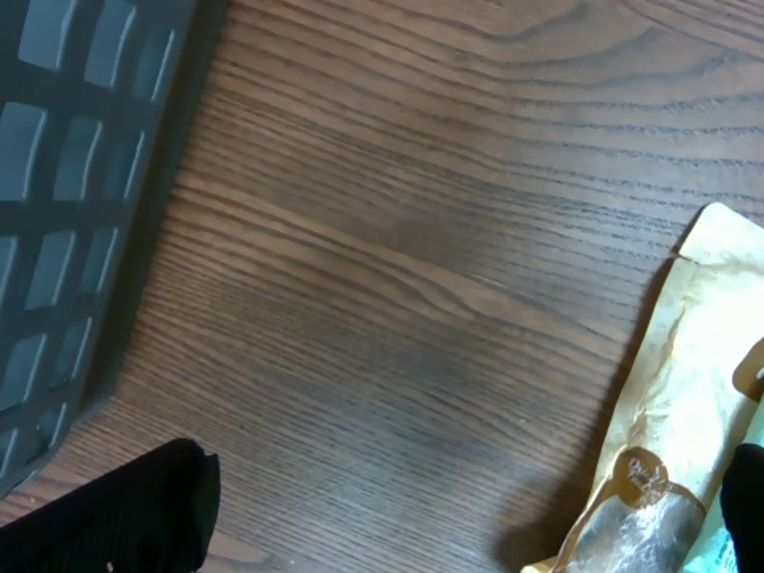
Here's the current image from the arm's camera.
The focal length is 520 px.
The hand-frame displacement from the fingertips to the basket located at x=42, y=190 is 0.117 m left, 0.033 m up and 0.071 m forward.
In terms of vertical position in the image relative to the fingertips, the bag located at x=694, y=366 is further up.
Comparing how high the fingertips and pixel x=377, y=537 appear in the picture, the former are higher.
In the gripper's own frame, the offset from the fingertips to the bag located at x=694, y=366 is 0.092 m right, 0.042 m down and 0.094 m forward.
